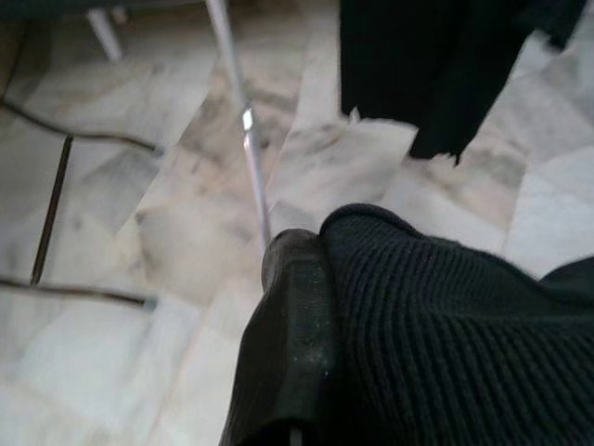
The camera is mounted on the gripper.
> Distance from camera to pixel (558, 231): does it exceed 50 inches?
No
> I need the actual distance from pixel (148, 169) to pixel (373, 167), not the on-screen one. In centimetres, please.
~62.1 centimetres
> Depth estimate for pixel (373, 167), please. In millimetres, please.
~1025 millimetres
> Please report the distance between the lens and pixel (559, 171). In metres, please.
~1.013 metres
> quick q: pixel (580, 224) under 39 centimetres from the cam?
No
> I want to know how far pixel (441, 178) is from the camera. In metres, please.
~1.002 metres
